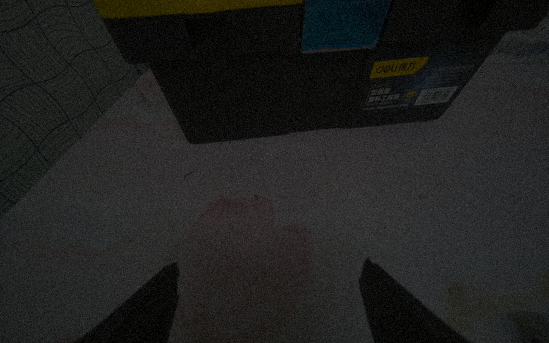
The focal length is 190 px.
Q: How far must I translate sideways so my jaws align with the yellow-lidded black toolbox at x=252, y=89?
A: left by 1.8 cm
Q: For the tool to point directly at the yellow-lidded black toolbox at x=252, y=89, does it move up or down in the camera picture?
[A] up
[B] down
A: A
